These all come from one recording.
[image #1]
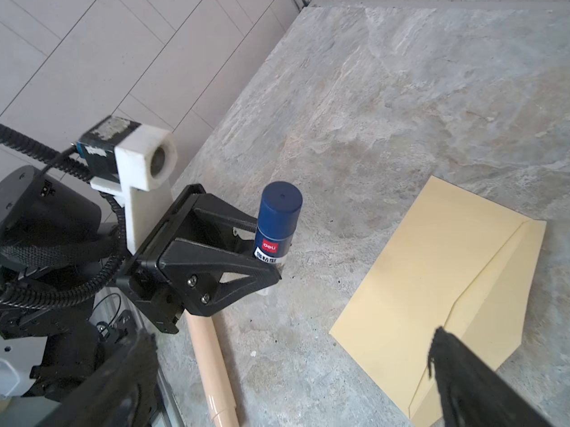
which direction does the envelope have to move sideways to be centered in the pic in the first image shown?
Left
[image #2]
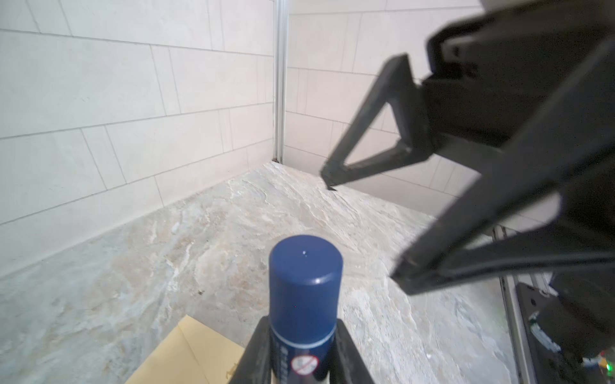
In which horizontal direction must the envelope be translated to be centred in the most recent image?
Right
